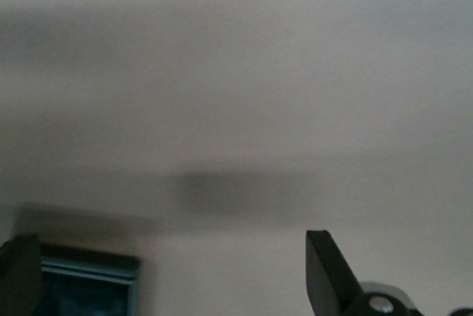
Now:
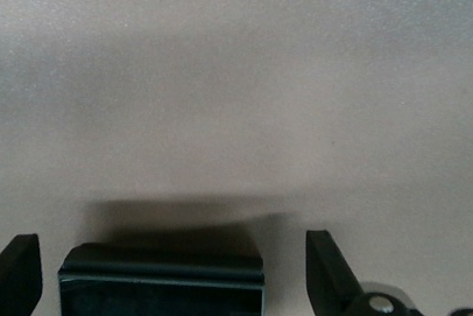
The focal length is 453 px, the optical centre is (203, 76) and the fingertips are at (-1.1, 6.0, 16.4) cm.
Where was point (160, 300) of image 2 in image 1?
[61, 284]
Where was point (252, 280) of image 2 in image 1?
[124, 277]
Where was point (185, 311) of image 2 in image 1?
[78, 294]
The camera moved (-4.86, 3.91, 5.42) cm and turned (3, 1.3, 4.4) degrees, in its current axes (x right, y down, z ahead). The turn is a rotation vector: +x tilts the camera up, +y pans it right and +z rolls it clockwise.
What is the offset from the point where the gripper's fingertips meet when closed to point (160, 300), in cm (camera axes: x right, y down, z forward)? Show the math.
In image 1: (61, 284)
Lens distortion: small
Without the rotation = (61, 284) rotated by (-3, -1.3, -4.4) degrees = (64, 326)
Shift in x = 64 - 160 = -96 px
Pixels from centre = 64 - 203 = -139 px
Depth = (focal length * move right - pixels from centre * move ahead) / shift = (453 * (-4.86) - (-139) * 5.42) / (-96) = (-2201.58 - (-753.38)) / (-96) = -1448.2 / (-96) = 15.1 cm
Right of the camera = (x - centre x) * depth / focal length = (160 - 203) * 15.1 / 453 = -1.4 cm
Down from the camera = (y - centre y) * depth / focal length = (300 - 76) * 15.1 / 453 = 7.5 cm
Offset = (right, down, depth) - fingertips = (-1.4, 7.5, 15.1) - (-1.1, 6.0, 16.4) = (-0.3, 1.5, -1.3) cm
Between the fingers? maybe
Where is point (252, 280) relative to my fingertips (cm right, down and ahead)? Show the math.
In image 1: (124, 277)
Lens distortion: small
Without the rotation = (124, 277) rotated by (-3, -1.3, -4.4) degrees = (128, 313)
Shift in x = 128 - 252 = -124 px
Pixels from centre = 128 - 203 = -75 px
Depth = (focal length * move right - pixels from centre * move ahead) / shift = (453 * (-4.86) - (-75) * 5.42) / (-124) = (-2201.58 - (-406.5)) / (-124) = -1795.08 / (-124) = 14.5 cm
Right of the camera = (x - centre x) * depth / focal length = (252 - 203) * 14.5 / 453 = 1.6 cm
Down from the camera = (y - centre y) * depth / focal length = (280 - 76) * 14.5 / 453 = 6.5 cm
Offset = (right, down, depth) - fingertips = (1.6, 6.5, 14.5) - (-1.1, 6.0, 16.4) = (2.7, 0.5, -1.9) cm
Between the fingers? maybe
